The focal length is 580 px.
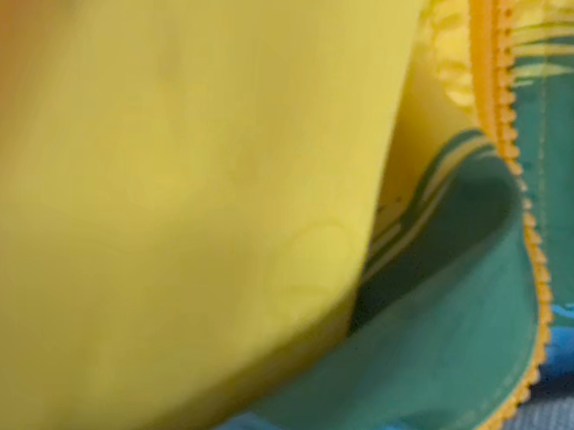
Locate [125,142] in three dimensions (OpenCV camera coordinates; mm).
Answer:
(-17, -7, 65)

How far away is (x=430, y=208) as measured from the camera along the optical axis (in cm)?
8.9

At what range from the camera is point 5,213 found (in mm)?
62

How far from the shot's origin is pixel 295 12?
69 mm

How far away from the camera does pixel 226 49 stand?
6.7cm

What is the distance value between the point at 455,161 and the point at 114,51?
52mm

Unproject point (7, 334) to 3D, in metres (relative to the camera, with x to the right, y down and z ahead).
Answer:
(-0.030, 0.012, 0.064)

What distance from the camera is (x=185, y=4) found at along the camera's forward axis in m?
0.064

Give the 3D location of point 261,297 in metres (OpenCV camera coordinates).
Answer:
(-0.003, 0.010, 0.073)

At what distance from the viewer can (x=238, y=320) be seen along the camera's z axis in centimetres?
7.3

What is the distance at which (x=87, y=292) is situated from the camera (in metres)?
0.067

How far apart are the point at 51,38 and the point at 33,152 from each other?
0.036ft

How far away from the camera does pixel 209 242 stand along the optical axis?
0.071m

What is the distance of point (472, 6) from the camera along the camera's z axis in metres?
0.101

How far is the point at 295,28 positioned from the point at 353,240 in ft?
0.086
